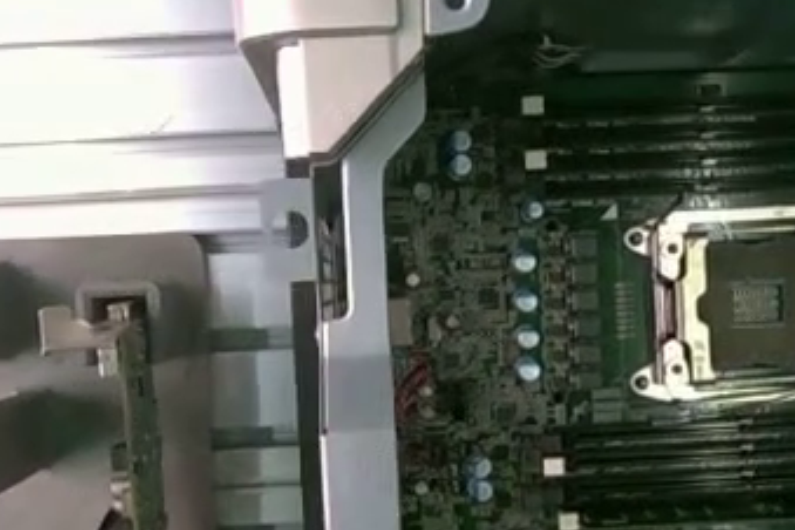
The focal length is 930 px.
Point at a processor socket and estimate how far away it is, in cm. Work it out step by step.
Location: (756, 284)
Edge pixels: (751, 209), (760, 399)
Size in the image = √((760 - 751)² + (399 - 209)²) = 190 px
Actual size ≈ 7.4 cm
Depth = focal length × actual size / size in the image = 930 × 7.4 / 190 = 36.2 cm
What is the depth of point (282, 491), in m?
0.38
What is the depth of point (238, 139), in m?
0.37
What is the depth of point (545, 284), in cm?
35.6
